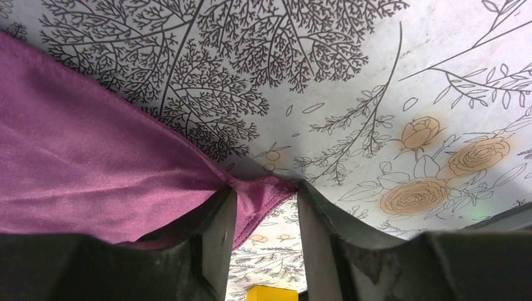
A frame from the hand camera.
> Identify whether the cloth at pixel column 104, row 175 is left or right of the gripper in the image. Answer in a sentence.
For alignment with the cloth at pixel column 104, row 175, the direction of travel is left.
